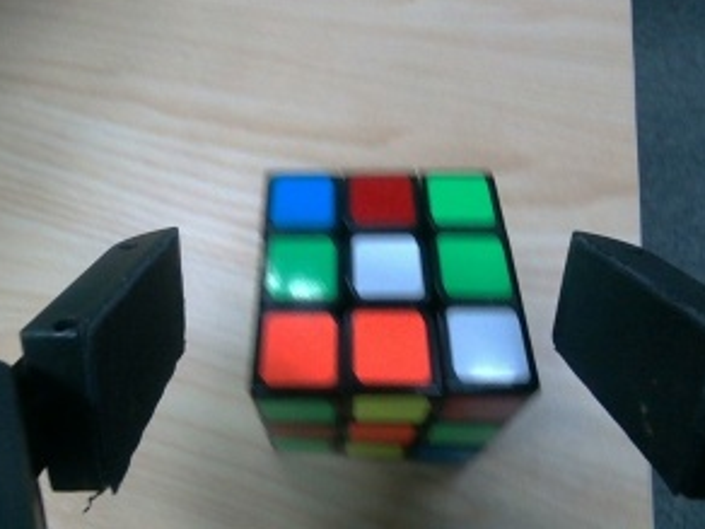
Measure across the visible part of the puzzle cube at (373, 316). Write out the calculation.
Actual size ≈ 5.3 cm
Opposite edges: (259, 316), (522, 316)
Apparent size = 522 - 259 = 263 px
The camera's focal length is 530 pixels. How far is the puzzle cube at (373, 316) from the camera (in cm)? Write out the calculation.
Depth = focal length * actual size / apparent size = 530 * 5.3 / 263 = 10.7 cm
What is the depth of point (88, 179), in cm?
20.5
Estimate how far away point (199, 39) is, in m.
0.253
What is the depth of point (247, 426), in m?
0.151
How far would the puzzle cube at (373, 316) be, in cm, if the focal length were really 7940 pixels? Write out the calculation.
Depth = focal length * actual size / apparent size = 7940 * 5.3 / 263 = 160.0 cm
